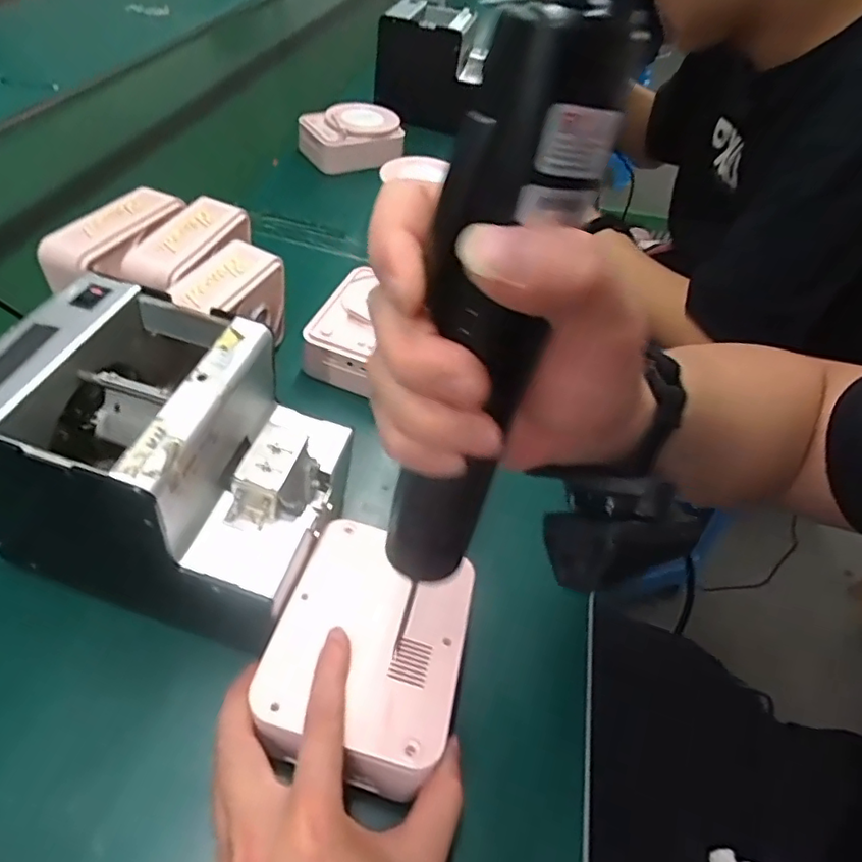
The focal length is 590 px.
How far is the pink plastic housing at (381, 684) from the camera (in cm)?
32.4
